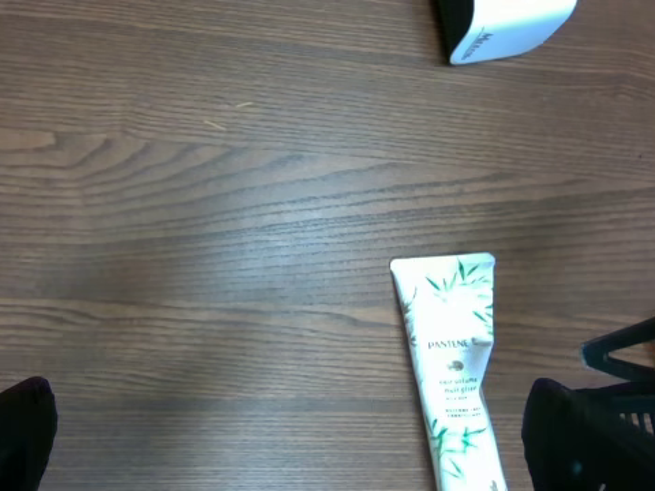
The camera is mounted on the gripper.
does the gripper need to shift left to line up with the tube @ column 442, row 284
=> No
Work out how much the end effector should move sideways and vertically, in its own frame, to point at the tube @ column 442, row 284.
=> Shift 5.1 in right and 4.5 in down.
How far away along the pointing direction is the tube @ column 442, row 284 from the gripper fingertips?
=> Around 9.5 in to go.
